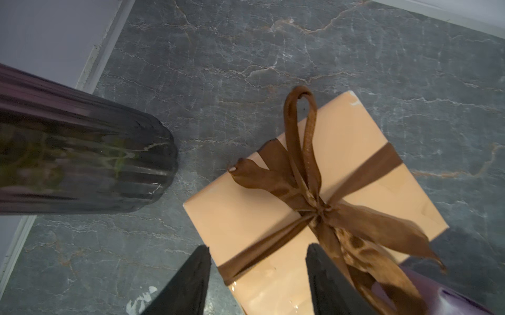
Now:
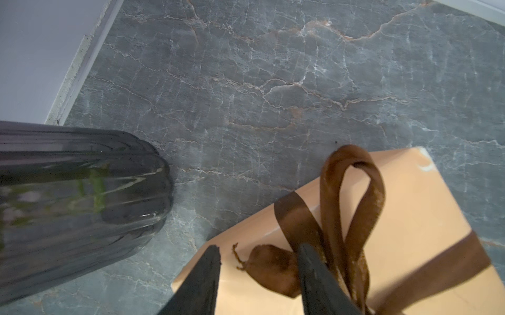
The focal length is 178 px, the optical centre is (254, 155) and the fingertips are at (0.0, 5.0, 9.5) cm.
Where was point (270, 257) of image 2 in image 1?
[252, 171]
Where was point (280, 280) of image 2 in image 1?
[260, 186]
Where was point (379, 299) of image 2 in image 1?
[328, 194]
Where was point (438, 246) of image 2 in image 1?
[366, 154]
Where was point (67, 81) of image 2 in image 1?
[80, 84]
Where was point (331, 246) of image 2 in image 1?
[292, 158]
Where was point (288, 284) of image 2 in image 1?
[266, 184]
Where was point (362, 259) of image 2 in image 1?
[313, 165]
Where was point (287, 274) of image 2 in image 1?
[264, 181]
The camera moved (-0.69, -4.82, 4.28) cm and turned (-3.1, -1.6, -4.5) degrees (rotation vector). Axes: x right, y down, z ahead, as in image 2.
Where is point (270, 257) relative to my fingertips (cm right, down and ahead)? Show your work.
Match in image 1: (252, 171)
Lens distortion: small
Corrected for the turn = (252, 171) rotated by (3.1, 1.6, 4.5) degrees = (256, 161)
Parallax in y = 161 - 257 = -96 px
Pixels from centre = 161 - 155 = 6 px
Depth = (focal length * move down - pixels from centre * move ahead) / parallax = (178 * (-4.82) - 6 * 4.28) / (-96) = (-857.96 - 25.68) / (-96) = -883.64 / (-96) = 9.2 cm
Right of the camera ≈ 0.8 cm
Down from the camera ≈ 5.0 cm
Offset = (right, down, depth) - fingertips = (0.8, 5.0, 9.2) - (0.0, 5.0, 9.5) = (0.8, 0.0, -0.3) cm
Between the fingers? yes
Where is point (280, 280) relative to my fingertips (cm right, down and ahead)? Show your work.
Match in image 1: (260, 186)
Lens distortion: small
Corrected for the turn = (260, 186) rotated by (3.1, 1.6, 4.5) degrees = (263, 177)
Parallax in y = 177 - 280 = -103 px
Pixels from centre = 177 - 155 = 22 px
Depth = (focal length * move down - pixels from centre * move ahead) / parallax = (178 * (-4.82) - 22 * 4.28) / (-103) = (-857.96 - 94.16) / (-103) = -952.12 / (-103) = 9.2 cm
Right of the camera ≈ 1.3 cm
Down from the camera ≈ 6.1 cm
Offset = (right, down, depth) - fingertips = (1.3, 6.1, 9.2) - (0.0, 5.0, 9.5) = (1.3, 1.1, -0.3) cm
Between the fingers? yes
